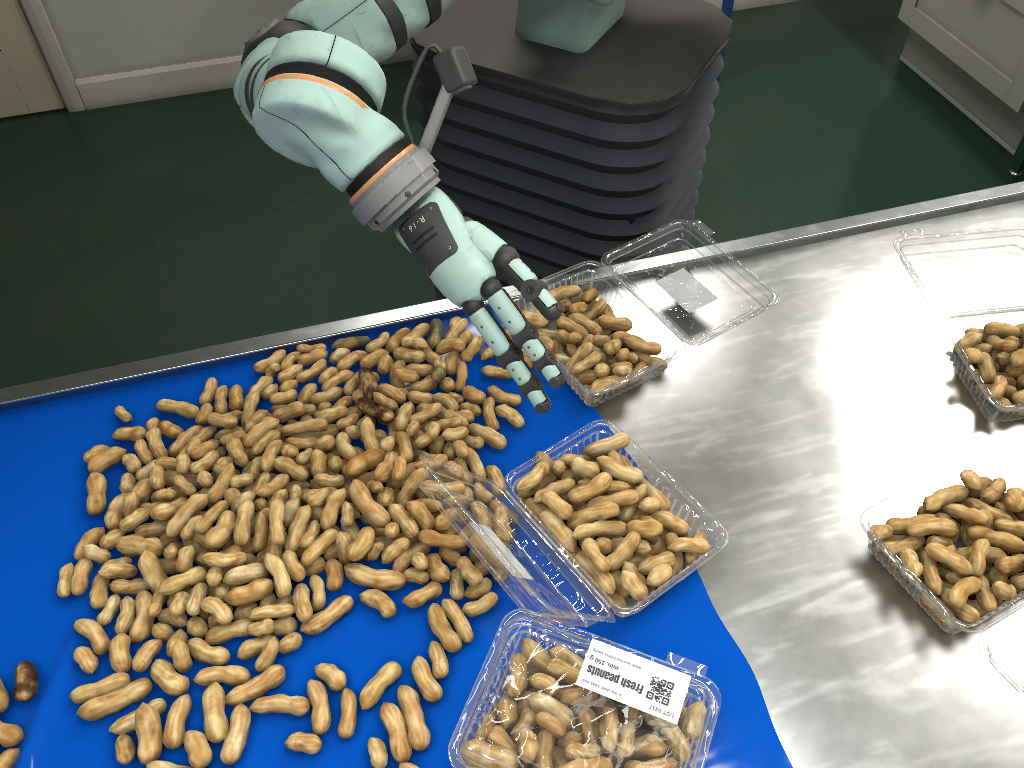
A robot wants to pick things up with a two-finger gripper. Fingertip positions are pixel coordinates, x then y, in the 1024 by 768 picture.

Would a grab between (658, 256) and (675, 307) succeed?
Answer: No

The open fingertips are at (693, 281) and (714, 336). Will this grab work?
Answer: No

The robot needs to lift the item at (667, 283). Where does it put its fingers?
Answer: [[654, 283], [699, 325]]

